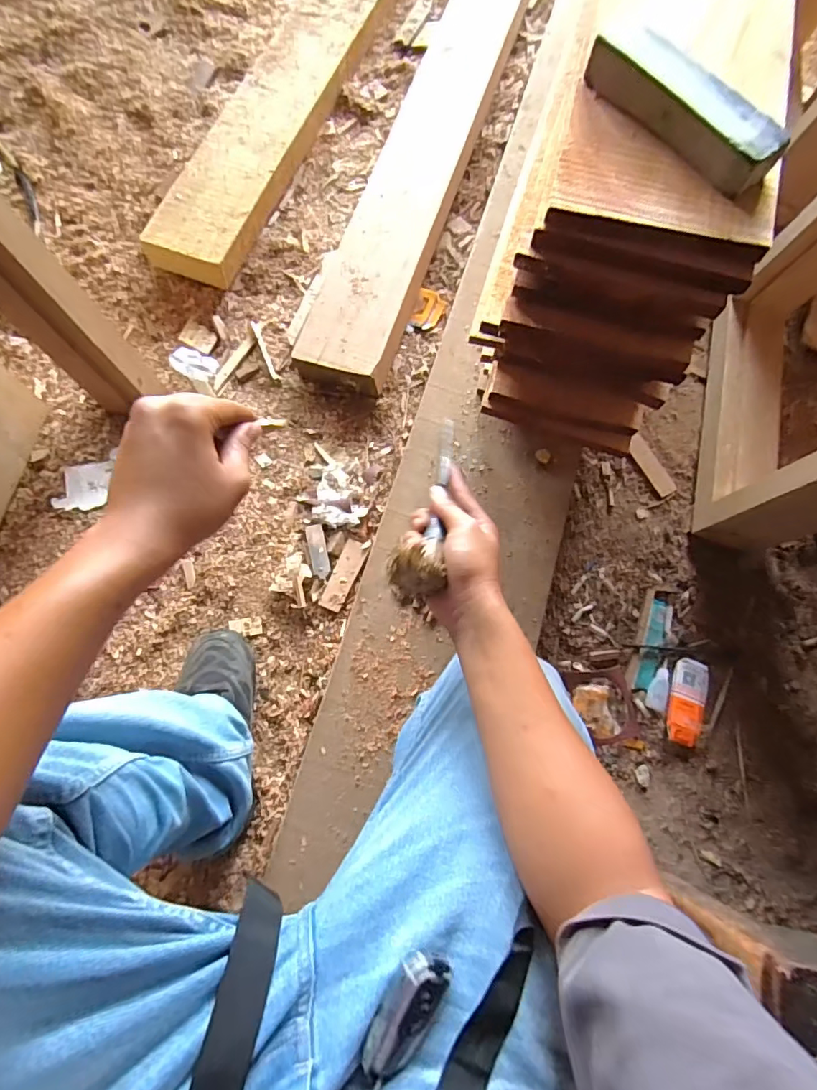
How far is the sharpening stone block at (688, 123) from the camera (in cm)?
46.9
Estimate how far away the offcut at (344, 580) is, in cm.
78.5
